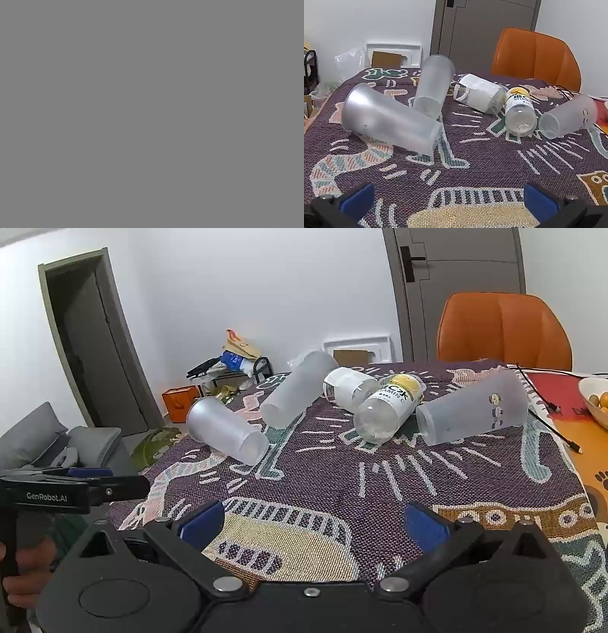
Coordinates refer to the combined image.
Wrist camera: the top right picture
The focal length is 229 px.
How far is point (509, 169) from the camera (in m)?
0.35
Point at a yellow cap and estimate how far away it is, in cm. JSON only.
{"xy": [520, 91], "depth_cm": 47.6}
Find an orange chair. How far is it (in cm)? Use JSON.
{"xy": [537, 57], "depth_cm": 97.9}
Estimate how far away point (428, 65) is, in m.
0.51
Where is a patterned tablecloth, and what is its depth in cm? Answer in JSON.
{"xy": [483, 158], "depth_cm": 36.8}
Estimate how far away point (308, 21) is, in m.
1.47
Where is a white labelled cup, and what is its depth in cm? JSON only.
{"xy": [480, 93], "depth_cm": 47.0}
